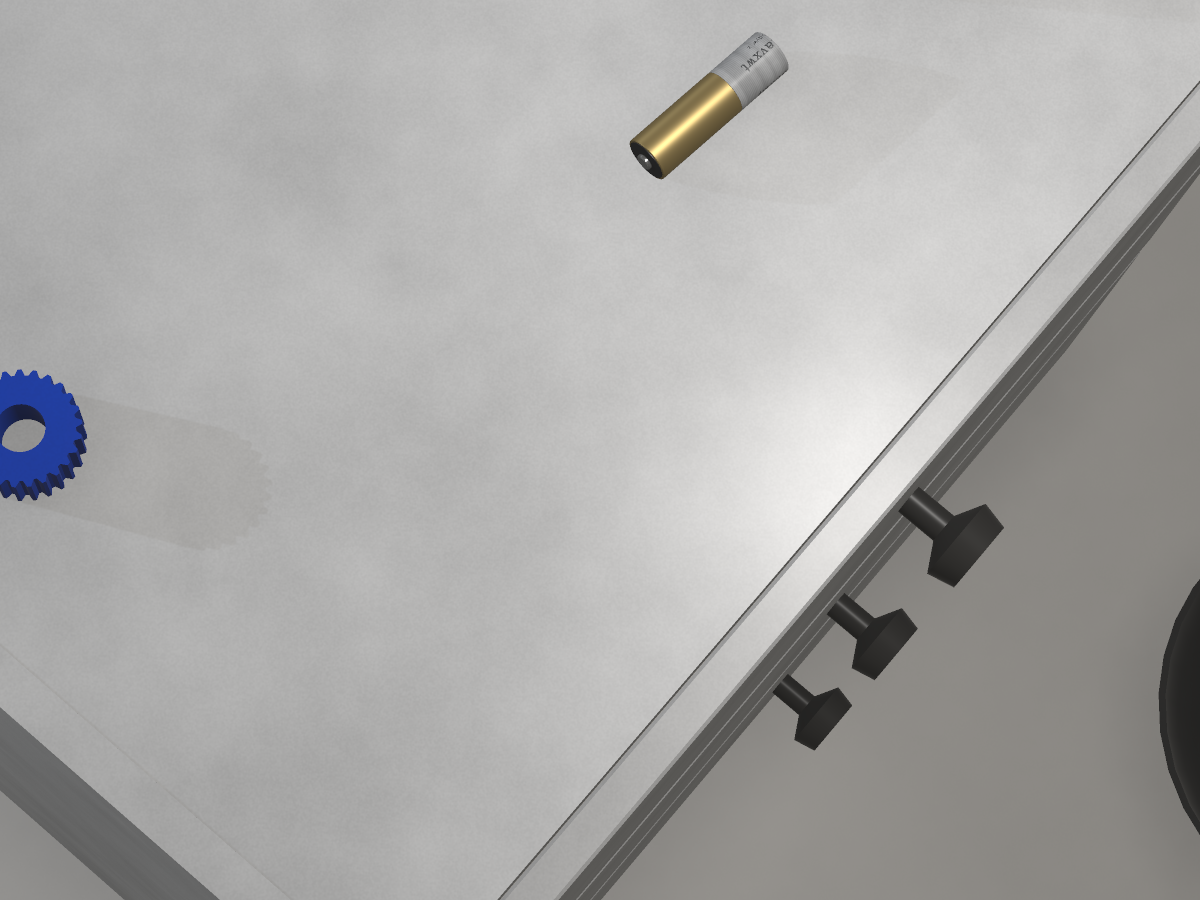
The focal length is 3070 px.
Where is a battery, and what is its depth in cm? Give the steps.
Position in the image: (709, 105)
Endpoints: (641, 164), (777, 46)
Apparent size = √((777 − 641)² + (164 − 46)²) = 180 px
Actual size ≈ 5.2 cm
Depth = focal length × actual size / apparent size = 3070 × 5.2 / 180 = 88.7 cm
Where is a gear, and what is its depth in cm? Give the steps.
Position in the image: (55, 442)
Endpoints: (43, 377), (43, 492)
Apparent size = 492 − 377 = 115 px
Actual size ≈ 3.1 cm
Depth = focal length × actual size / apparent size = 3070 × 3.1 / 115 = 82.8 cm
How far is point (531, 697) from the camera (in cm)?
83.6
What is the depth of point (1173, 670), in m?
1.301
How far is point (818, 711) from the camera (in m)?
1.227
